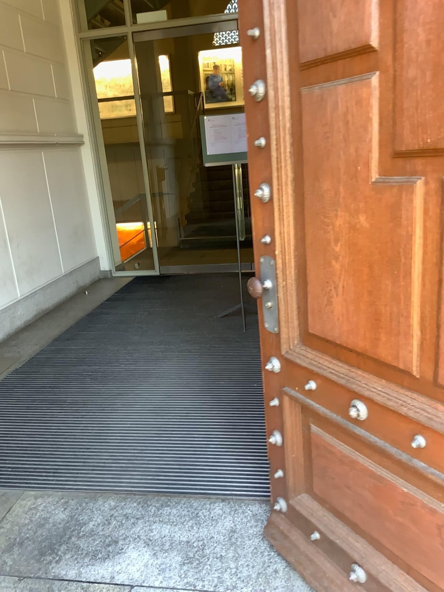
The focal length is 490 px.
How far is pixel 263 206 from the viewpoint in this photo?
1603 millimetres

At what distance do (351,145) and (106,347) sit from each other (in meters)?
3.23

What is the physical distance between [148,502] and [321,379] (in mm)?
1167

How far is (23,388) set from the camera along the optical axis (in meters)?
3.48

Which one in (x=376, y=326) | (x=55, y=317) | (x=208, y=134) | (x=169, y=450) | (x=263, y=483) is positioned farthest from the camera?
(x=55, y=317)

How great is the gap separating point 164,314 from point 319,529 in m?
3.17

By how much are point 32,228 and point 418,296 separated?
447 centimetres

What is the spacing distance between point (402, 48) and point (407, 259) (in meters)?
0.46

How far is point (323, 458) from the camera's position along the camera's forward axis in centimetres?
163

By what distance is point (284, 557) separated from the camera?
72.1 inches

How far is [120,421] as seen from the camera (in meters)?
2.93

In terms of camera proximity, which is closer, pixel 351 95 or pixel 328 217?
pixel 351 95

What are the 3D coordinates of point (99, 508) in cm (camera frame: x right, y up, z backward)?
(-55, -99, -220)

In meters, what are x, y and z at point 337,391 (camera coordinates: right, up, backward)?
(0.35, -0.31, -1.48)

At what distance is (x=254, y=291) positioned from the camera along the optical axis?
171 cm

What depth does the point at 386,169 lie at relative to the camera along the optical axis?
1158mm

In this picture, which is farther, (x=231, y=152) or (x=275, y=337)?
(x=231, y=152)

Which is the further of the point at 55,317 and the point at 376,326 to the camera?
the point at 55,317

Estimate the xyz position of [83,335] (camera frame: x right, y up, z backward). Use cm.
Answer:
(-123, -41, -437)

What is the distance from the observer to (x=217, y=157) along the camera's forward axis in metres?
4.17

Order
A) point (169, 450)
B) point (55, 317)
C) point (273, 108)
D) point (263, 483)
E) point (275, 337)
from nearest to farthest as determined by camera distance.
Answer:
point (273, 108), point (275, 337), point (263, 483), point (169, 450), point (55, 317)

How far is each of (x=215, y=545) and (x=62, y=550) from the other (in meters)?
0.62

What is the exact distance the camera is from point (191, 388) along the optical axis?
328 centimetres
